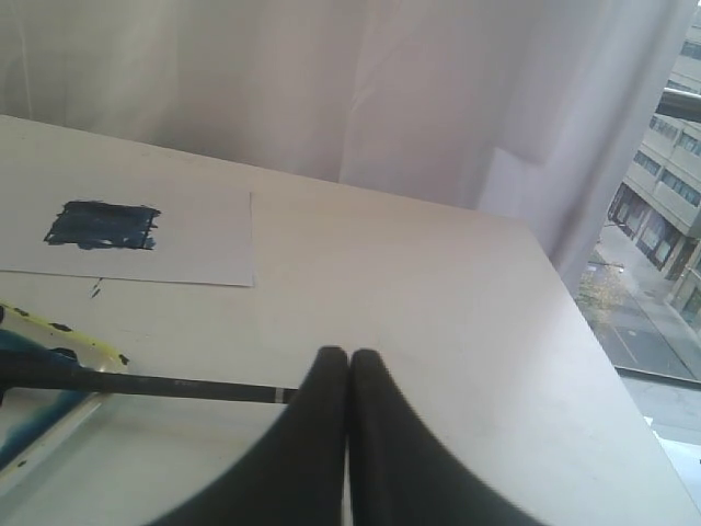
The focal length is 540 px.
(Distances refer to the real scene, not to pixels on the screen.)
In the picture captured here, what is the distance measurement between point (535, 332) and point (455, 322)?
0.079 meters

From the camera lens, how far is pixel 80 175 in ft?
2.082

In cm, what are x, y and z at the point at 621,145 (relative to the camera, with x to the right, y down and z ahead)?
(35.9, -12.3, 71.8)

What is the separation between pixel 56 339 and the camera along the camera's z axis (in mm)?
384

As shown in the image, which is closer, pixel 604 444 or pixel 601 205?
pixel 604 444

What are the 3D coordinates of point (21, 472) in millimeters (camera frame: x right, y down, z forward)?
(-177, 127, 294)

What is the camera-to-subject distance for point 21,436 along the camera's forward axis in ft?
1.036

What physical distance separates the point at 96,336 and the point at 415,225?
399mm

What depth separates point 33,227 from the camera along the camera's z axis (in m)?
0.521

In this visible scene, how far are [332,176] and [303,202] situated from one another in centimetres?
9.6

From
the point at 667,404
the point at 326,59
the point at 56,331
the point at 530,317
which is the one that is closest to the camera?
the point at 56,331

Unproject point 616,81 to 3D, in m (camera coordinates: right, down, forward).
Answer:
(0.340, -0.200, 0.695)

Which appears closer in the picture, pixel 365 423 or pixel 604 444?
pixel 365 423

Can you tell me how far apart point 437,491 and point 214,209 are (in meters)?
0.589

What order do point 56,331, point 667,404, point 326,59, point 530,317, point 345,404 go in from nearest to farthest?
point 345,404 → point 56,331 → point 530,317 → point 326,59 → point 667,404

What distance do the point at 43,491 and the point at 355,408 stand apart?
29.5cm

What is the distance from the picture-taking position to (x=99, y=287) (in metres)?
0.461

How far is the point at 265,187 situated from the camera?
2.312 ft

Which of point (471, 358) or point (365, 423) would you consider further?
point (471, 358)

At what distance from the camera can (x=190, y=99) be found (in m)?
0.724

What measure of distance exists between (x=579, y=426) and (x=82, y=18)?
71.1 centimetres

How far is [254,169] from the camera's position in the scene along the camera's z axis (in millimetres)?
751

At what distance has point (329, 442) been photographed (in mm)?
72
